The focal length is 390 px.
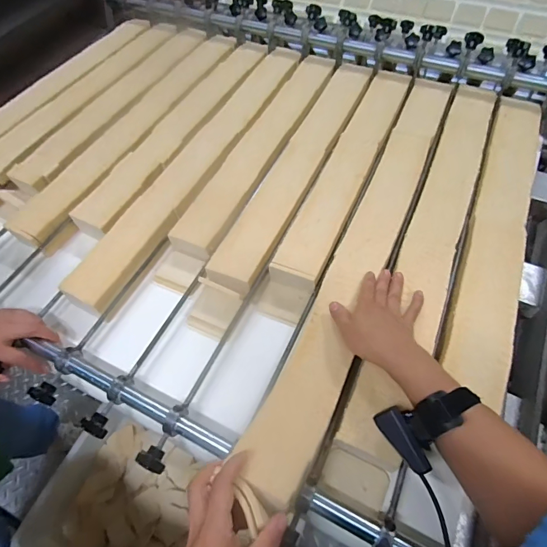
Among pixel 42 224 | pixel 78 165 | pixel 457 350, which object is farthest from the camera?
pixel 78 165

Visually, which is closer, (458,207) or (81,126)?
(458,207)

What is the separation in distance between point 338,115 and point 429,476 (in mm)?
606

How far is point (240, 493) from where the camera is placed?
14.40 inches

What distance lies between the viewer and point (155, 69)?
2.804 feet

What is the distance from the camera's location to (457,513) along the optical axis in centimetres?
45.2

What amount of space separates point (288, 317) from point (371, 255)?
156mm

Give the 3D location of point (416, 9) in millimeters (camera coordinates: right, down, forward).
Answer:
(378, -695, 1022)

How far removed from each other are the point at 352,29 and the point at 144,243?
0.701 m

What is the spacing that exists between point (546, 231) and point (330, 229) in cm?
42.0

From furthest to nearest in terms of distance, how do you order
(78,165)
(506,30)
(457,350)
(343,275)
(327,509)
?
(506,30) > (78,165) > (343,275) > (457,350) > (327,509)

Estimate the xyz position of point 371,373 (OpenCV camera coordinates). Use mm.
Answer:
(123, 126, 488)

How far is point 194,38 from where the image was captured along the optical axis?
884 mm

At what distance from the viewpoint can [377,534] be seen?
0.407 metres

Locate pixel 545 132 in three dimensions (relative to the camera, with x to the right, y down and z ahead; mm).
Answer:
(642, -334, 917)

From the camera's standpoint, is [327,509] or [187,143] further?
[187,143]

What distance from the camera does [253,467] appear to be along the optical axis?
0.399m

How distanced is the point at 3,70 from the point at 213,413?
2.253 m

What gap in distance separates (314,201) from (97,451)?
0.972 metres

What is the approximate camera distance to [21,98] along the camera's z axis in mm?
771

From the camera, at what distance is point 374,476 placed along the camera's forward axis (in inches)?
18.53

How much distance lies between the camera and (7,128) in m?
0.735

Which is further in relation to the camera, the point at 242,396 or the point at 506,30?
the point at 506,30
